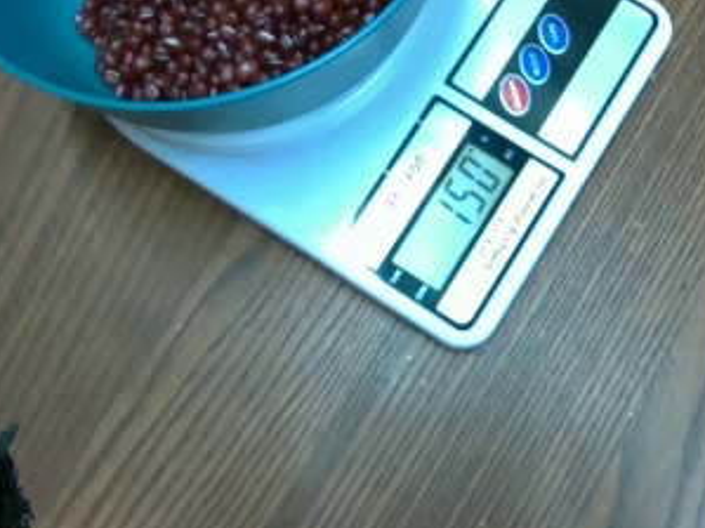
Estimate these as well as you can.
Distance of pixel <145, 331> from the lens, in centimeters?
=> The camera is 29.9 cm from pixel <145, 331>.
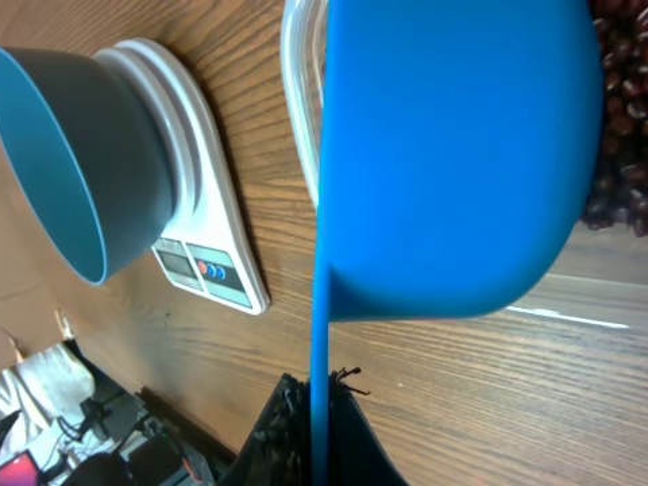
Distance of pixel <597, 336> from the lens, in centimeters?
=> The camera is 18.9 cm from pixel <597, 336>.
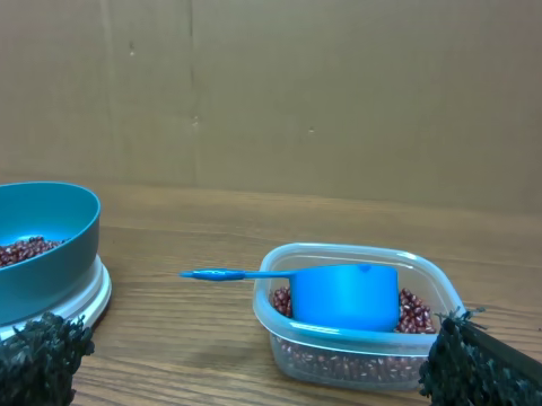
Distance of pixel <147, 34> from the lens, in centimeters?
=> The camera is 55.8 cm from pixel <147, 34>.
